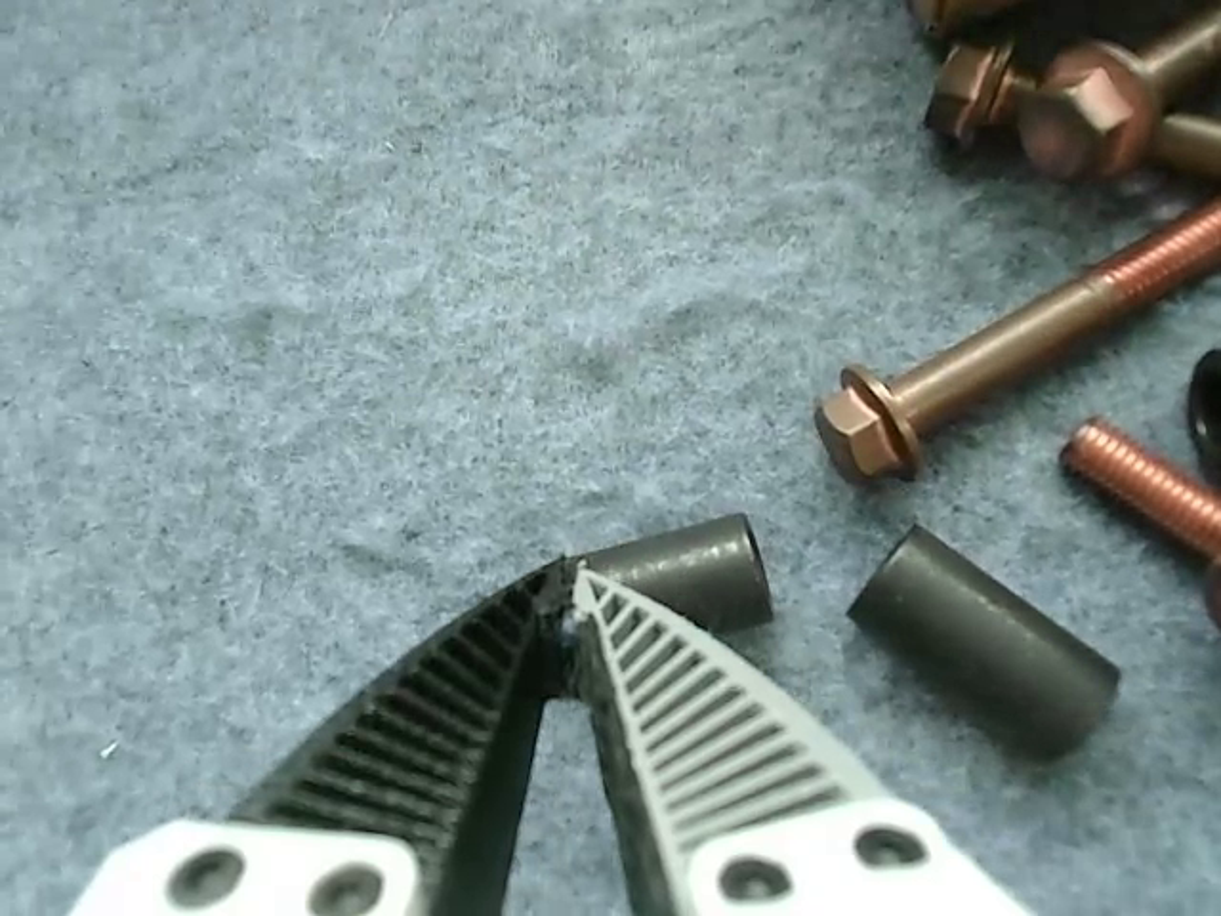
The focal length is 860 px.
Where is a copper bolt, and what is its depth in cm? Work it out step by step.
Position in the image: (1092, 119)
Edge pixels: (1112, 44), (1146, 153)
Size in the image = √((1146 − 1112)² + (153 − 44)²) = 114 px
Real size ≈ 1.6 cm
Depth = focal length × real size / size in the image = 860 × 1.6 / 114 = 12.1 cm
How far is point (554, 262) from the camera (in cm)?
16.5
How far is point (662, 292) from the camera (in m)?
0.16
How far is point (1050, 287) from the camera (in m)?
0.14
